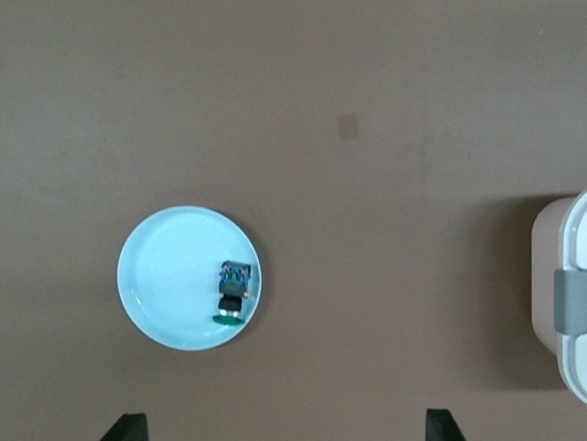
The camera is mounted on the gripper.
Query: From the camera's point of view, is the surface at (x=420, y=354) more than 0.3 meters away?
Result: yes
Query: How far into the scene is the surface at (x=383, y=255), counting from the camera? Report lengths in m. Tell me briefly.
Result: Maybe 0.60 meters.
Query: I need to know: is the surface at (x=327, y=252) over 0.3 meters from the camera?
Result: yes
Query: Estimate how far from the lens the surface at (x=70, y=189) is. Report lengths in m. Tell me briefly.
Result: 0.62 meters.
